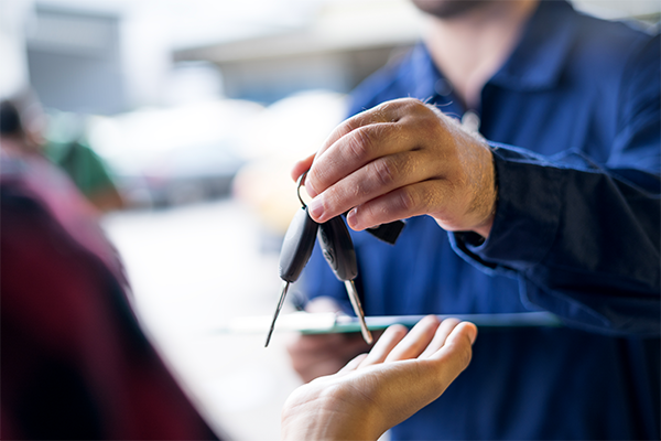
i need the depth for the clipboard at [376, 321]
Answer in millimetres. 531mm
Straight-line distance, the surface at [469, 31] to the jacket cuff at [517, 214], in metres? 0.284m
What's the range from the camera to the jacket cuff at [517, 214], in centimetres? 51.8cm
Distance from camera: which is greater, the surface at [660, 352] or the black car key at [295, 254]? The surface at [660, 352]
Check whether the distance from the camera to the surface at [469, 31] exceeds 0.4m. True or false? True
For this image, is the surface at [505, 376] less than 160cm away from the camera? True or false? True
